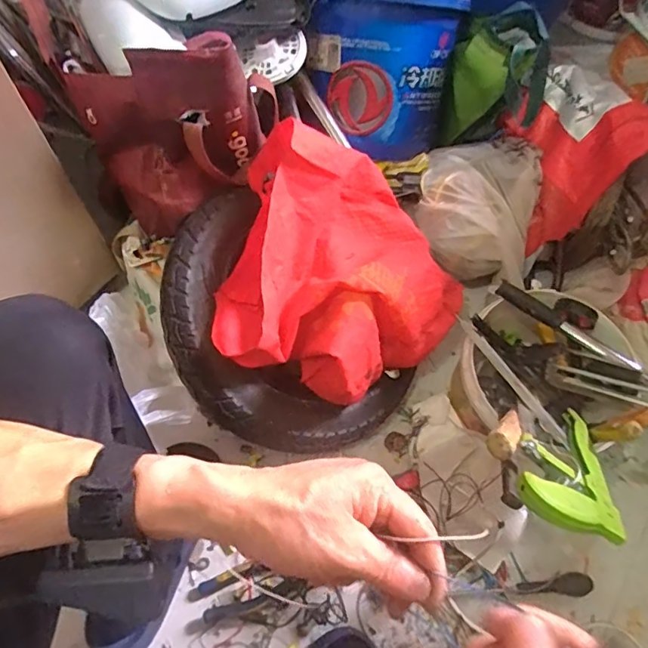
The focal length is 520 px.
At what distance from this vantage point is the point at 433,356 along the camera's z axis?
0.88 m

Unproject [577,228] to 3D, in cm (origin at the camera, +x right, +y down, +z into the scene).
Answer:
(38.7, -14.6, 79.7)

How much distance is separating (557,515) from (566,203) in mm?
526

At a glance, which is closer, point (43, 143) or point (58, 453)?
point (58, 453)

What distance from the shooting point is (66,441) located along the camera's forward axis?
0.32 m

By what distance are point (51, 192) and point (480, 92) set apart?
64.2 cm

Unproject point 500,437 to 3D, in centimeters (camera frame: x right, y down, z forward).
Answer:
(17.4, 11.2, 51.5)

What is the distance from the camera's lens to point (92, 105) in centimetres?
62.9

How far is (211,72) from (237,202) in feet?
0.54

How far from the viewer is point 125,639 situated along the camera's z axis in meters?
0.65

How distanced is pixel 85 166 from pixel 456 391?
696 millimetres

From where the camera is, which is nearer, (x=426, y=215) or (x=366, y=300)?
(x=366, y=300)

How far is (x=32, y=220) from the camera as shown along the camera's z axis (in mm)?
686

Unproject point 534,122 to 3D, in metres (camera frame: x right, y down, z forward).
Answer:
(0.349, -0.334, 0.863)

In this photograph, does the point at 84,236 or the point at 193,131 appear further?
the point at 84,236

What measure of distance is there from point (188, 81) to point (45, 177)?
0.755ft

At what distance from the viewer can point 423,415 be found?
779mm

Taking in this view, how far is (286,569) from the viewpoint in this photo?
0.29 metres

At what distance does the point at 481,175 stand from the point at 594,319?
0.941 ft

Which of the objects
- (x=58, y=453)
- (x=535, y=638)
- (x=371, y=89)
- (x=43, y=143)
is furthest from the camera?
(x=371, y=89)

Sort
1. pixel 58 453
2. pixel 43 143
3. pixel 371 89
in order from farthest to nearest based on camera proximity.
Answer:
pixel 371 89 > pixel 43 143 > pixel 58 453

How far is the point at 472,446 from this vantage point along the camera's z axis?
73.8 centimetres

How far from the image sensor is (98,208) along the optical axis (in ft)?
2.92
